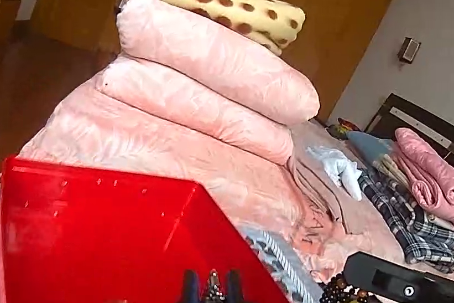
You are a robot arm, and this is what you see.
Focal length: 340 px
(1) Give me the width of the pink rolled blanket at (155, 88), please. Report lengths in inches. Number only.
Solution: 5.1
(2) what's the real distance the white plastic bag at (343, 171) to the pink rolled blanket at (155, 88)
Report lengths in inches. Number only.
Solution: 28.9
